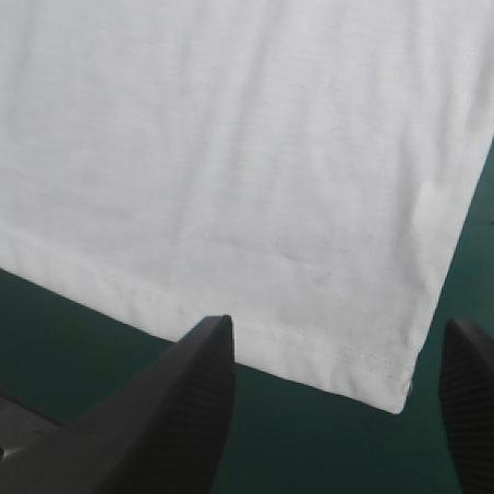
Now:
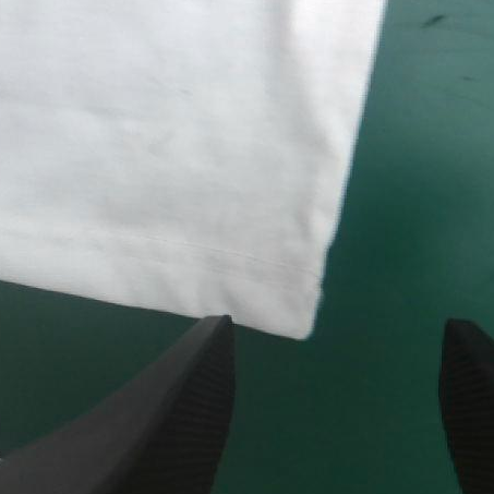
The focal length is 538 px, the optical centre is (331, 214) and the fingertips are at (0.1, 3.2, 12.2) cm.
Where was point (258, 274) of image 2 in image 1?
[371, 366]
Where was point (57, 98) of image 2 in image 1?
[268, 248]
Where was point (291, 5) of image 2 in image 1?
[412, 208]
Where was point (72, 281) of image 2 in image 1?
[255, 359]
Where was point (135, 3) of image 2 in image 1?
[324, 201]
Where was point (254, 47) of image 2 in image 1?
[387, 228]
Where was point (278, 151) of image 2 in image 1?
[393, 289]
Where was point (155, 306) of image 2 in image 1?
[303, 381]
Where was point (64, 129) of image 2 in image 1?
[269, 265]
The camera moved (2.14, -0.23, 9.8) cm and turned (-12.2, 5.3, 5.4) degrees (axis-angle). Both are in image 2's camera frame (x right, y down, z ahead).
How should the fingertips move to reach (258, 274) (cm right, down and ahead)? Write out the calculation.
In image 1: (371, 366)
Lens distortion: small
With the camera's turn undone = (371, 366) rotated by (12.2, -5.3, -5.4) degrees = (329, 245)
Disparity in x = 329 - 258 = 71 px
Pixels from centre = 329 - 331 = -2 px
Depth = (focal length · move right - pixels from centre · move ahead) / disparity = (538 · 2.14 - (-2) · 9.8) / 71 = (1151.32 - (-19.6)) / 71 = 1170.92 / 71 = 16.5 cm
Right of the camera = (x - centre x) · depth / focal length = (258 - 331) · 16.5 / 538 = -2.2 cm
Down from the camera = (y - centre y) · depth / focal length = (274 - 214) · 16.5 / 538 = 1.8 cm
Offset = (right, down, depth) - fingertips = (-2.2, 1.8, 16.5) - (0.1, 3.2, 12.2) = (-2.3, -1.4, 4.3) cm
If I closed now, would that point be between the fingertips? no
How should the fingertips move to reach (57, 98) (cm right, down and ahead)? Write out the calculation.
In image 1: (268, 248)
Lens distortion: small
With the camera's turn undone = (268, 248) rotated by (12.2, -5.3, -5.4) degrees = (214, 141)
Disparity in x = 214 - 57 = 157 px
Pixels from centre = 214 - 331 = -117 px
Depth = (focal length · move right - pixels from centre · move ahead) / disparity = (538 · 2.14 - (-117) · 9.8) / 157 = (1151.32 - (-1146.6)) / 157 = 2297.92 / 157 = 14.6 cm
Right of the camera = (x - centre x) · depth / focal length = (57 - 331) · 14.6 / 538 = -7.4 cm
Down from the camera = (y - centre y) · depth / focal length = (98 - 214) · 14.6 / 538 = -3.1 cm
Offset = (right, down, depth) - fingertips = (-7.4, -3.1, 14.6) - (0.1, 3.2, 12.2) = (-7.5, -6.3, 2.4) cm
If I closed now, would that point be between the fingertips? no
